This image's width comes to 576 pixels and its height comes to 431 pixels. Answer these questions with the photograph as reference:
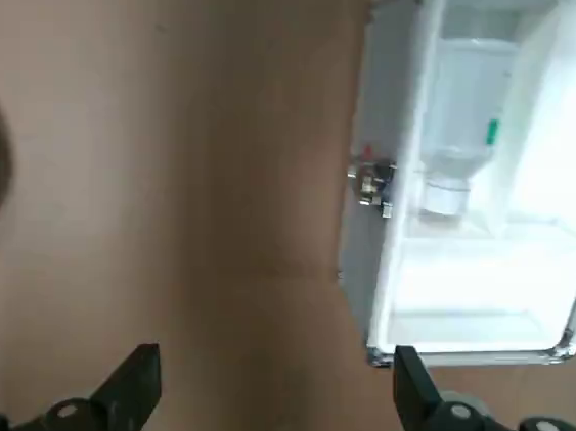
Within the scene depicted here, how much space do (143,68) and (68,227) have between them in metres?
0.150

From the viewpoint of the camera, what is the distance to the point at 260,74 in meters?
0.316

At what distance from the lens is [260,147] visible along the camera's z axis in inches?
13.22

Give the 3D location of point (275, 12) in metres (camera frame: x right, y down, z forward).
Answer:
(-0.009, -0.154, 0.302)

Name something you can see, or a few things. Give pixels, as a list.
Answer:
- clear bottle (467, 114)

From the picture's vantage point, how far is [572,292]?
0.277m

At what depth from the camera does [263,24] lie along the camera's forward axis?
304 mm

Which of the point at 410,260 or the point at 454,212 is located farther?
the point at 410,260

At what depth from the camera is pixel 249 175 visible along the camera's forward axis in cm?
34.3

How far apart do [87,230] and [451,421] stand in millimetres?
335

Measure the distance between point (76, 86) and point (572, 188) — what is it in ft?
1.233

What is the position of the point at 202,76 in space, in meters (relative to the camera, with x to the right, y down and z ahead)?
(-0.067, -0.109, 0.313)

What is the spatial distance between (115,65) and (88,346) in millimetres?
262

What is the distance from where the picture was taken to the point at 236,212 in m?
0.353

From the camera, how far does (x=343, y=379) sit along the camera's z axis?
42.7cm

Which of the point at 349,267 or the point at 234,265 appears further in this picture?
the point at 234,265

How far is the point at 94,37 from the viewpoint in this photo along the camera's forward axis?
0.298 meters

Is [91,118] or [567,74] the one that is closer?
[567,74]
